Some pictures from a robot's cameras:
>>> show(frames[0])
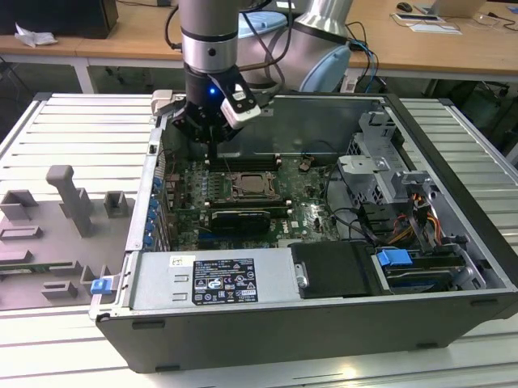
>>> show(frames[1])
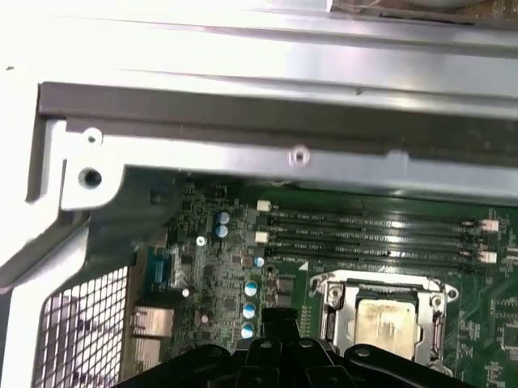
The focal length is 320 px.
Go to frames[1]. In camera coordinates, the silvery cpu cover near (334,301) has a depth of 9 in.
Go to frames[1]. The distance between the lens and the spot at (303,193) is 9 in.
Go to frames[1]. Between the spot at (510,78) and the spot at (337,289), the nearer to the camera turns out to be the spot at (337,289).
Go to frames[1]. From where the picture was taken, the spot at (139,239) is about 6 in away.
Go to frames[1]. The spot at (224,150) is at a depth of 3 in.
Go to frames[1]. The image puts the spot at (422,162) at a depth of 3 in.
